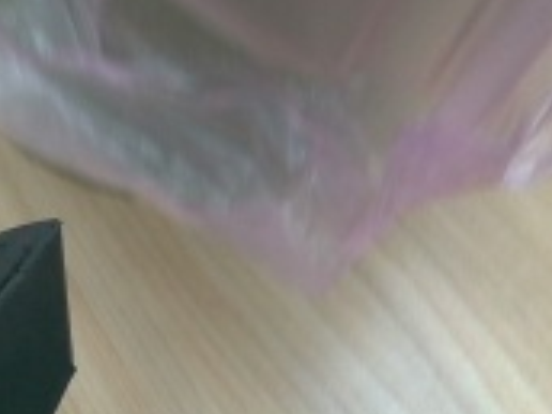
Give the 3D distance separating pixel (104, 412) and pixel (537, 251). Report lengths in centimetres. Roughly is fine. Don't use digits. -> Sixteen centimetres
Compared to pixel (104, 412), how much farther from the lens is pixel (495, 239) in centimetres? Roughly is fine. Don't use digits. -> Six centimetres
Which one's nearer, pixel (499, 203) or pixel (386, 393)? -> Pixel (386, 393)
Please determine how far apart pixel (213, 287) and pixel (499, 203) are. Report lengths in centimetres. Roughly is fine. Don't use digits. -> Eleven centimetres
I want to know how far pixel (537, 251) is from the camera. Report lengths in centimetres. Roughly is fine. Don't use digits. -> Twenty-five centimetres
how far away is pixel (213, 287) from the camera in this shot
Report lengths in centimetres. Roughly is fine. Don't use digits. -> Twenty-one centimetres
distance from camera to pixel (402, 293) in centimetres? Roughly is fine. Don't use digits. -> Twenty-three centimetres
